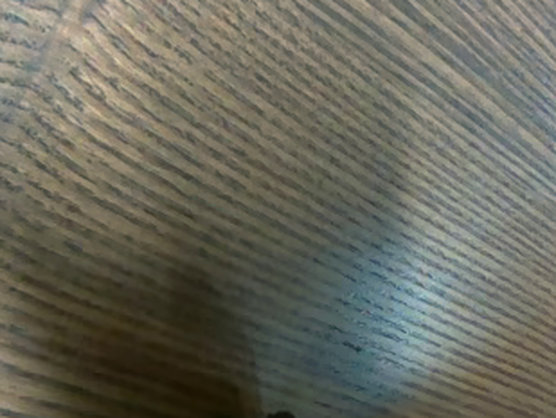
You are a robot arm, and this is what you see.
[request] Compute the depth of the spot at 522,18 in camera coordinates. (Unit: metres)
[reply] Around 0.108 metres.
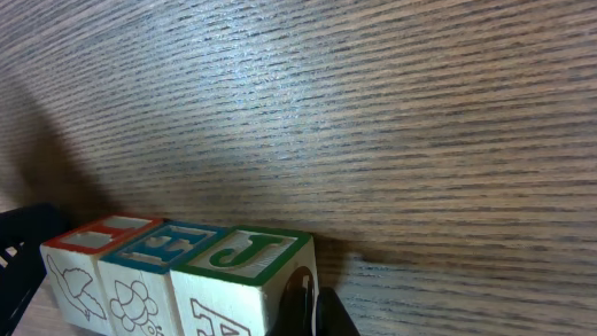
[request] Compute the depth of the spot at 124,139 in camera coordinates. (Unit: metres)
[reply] Around 0.138 metres.
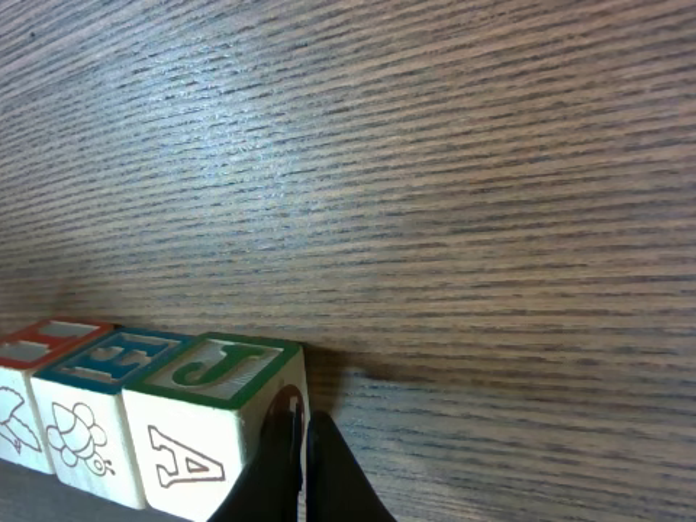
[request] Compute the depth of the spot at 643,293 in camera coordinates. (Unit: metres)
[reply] Around 0.084 metres.
